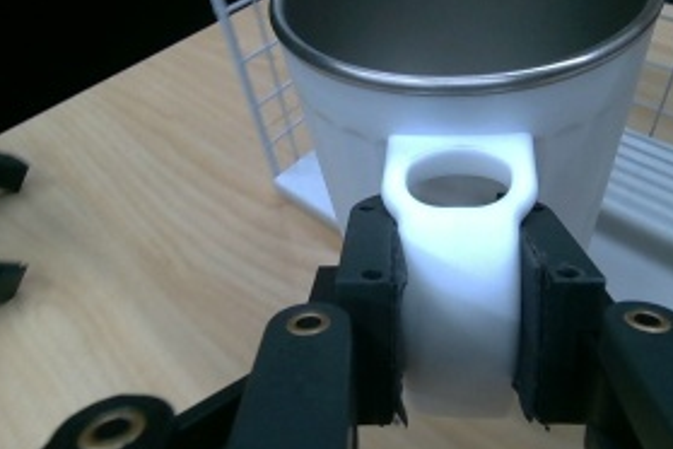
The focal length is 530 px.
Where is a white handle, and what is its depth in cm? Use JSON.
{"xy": [457, 228], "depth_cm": 8.1}
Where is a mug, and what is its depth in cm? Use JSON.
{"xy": [442, 119], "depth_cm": 9.1}
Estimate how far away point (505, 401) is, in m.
0.087
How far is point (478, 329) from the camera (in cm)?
8.0
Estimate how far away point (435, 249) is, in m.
0.080
